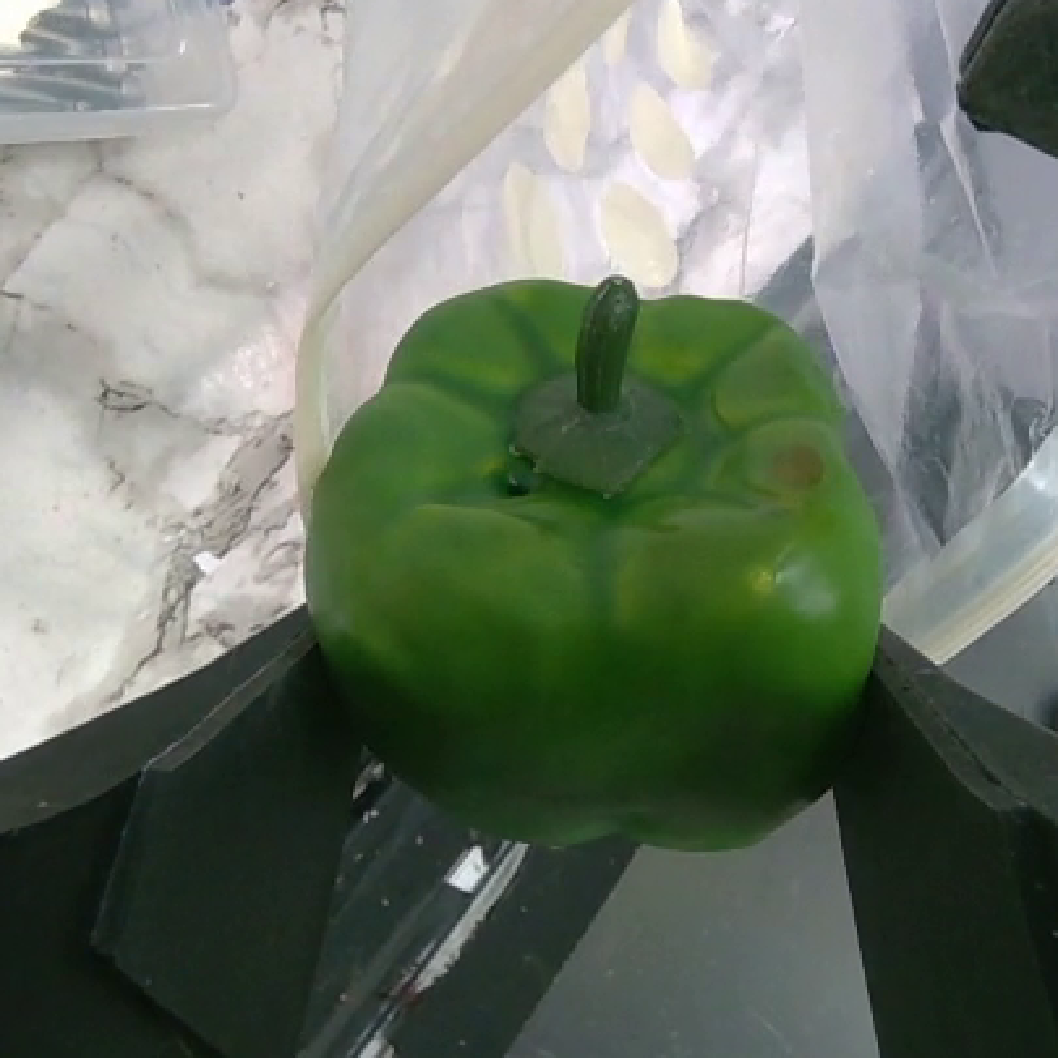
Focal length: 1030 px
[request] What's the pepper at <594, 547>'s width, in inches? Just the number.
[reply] 2.5
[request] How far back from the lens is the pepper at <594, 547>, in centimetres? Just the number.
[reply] 10.5
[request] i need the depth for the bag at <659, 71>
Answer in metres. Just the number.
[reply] 0.422
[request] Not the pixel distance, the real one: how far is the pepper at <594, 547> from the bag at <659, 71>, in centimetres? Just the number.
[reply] 36.6
